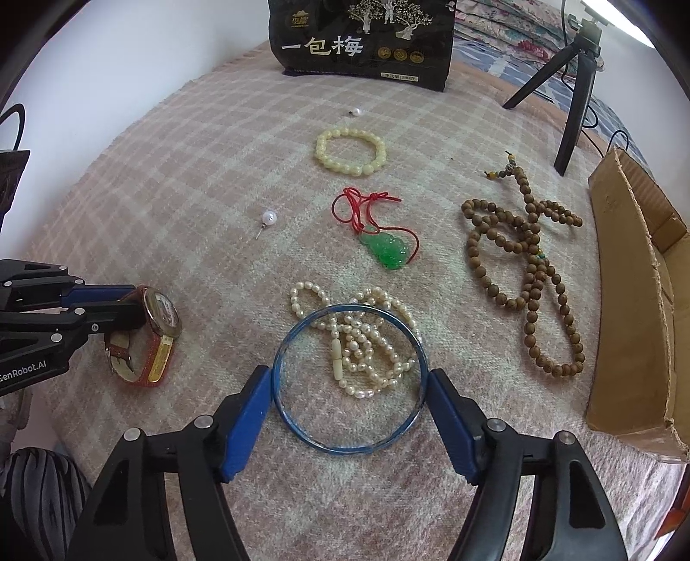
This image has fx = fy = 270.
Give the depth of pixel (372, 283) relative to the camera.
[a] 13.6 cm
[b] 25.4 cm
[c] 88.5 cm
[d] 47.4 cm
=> a
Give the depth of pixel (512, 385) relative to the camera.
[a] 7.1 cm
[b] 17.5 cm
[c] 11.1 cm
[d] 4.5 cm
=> c
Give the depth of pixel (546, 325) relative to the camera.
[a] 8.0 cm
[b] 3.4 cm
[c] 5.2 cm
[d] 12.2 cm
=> d
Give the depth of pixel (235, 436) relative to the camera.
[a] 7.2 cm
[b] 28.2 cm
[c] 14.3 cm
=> a
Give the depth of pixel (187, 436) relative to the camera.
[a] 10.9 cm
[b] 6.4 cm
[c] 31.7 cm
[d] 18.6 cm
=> b
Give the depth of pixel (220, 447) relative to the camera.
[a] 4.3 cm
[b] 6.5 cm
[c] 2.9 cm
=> b
